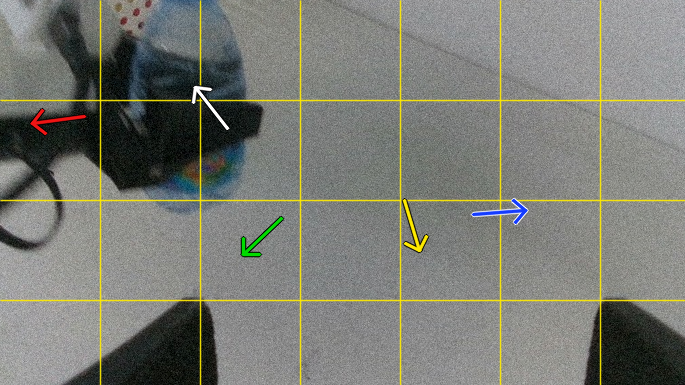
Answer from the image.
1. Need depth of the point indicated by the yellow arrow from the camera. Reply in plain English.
Somewhere near 20.8 in.
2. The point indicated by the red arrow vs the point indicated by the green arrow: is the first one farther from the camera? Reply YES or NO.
NO
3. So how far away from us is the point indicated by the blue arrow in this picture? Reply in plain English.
21.6 in.
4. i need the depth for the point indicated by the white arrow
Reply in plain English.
Around 12.9 in.
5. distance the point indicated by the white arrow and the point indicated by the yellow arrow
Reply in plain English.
Estimated: 10.6 in.
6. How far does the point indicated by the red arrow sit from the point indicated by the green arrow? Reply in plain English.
Looks like 10.4 in.
